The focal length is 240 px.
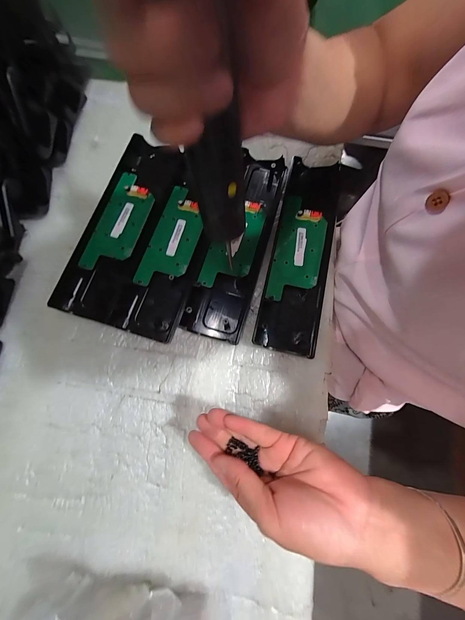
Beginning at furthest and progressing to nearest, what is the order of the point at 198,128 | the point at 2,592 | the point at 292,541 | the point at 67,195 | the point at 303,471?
the point at 67,195
the point at 2,592
the point at 303,471
the point at 292,541
the point at 198,128

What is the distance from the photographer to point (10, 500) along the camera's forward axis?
233 millimetres

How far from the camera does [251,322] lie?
28.2 centimetres

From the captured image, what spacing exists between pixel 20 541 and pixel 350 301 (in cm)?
40.1

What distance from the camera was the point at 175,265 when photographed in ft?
0.937

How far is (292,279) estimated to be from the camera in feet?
0.920

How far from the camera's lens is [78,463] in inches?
9.54

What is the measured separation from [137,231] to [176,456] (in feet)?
0.825

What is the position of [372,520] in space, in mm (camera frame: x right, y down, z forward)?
(91, 136, 158)

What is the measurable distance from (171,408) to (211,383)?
4.8cm

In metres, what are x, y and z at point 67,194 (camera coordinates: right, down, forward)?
(-0.217, -0.152, 0.320)

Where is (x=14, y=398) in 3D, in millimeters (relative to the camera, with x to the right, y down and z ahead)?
(-229, 93, 256)

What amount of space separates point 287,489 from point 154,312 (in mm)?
207

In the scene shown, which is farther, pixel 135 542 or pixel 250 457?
pixel 135 542

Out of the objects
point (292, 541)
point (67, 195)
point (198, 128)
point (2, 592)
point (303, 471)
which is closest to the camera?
point (198, 128)

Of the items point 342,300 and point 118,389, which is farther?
point 342,300

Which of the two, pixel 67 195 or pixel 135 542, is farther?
pixel 67 195

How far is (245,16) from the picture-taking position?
100mm

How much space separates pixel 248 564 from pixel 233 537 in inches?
1.04

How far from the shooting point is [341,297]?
0.944 feet

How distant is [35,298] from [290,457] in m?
0.312

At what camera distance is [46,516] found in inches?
9.12

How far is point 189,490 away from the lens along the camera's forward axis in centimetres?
23.7
